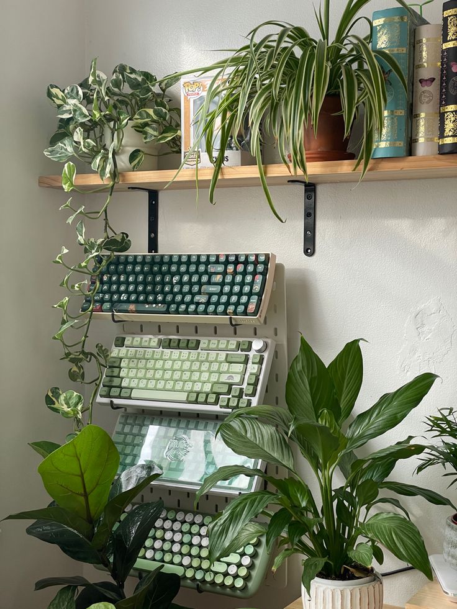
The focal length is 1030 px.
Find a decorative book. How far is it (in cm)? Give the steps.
Pixel: (398, 99)
Edges: (394, 155), (397, 7)
Size in pixels = sqrt((397 - 394)^2 + (155 - 7)^2) = 148 px
Real size: about 24.8 cm
Distance from the camera = focal length * real size / size in pixels = 1030 * 24.8 / 148 = 172.6 cm
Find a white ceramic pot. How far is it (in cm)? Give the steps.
Pixel: (344, 594)
Edges: (302, 596), (382, 591)
Size in pixels = sqrt((382 - 302)^2 + (596 - 591)^2) = 80 px
Real size: about 13.2 cm
Distance from the camera = focal length * real size / size in pixels = 1030 * 13.2 / 80 = 169.9 cm
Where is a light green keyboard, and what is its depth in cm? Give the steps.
Pixel: (187, 373)
Edges: (105, 374), (269, 370)
Size in pixels = sqrt((269 - 105)^2 + (374 - 370)^2) = 164 px
Real size: about 32.0 cm
Distance from the camera = focal length * real size / size in pixels = 1030 * 32.0 / 164 = 201.0 cm
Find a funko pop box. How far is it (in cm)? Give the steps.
Pixel: (193, 126)
Edges: (180, 81), (226, 165)
Size in pixels = sqrt((226 - 180)^2 + (165 - 81)^2) = 96 px
Real size: about 18.4 cm
Distance from the camera = focal length * real size / size in pixels = 1030 * 18.4 / 96 = 197.4 cm
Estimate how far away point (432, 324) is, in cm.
188.6
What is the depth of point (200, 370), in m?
2.005
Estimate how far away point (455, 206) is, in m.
1.864
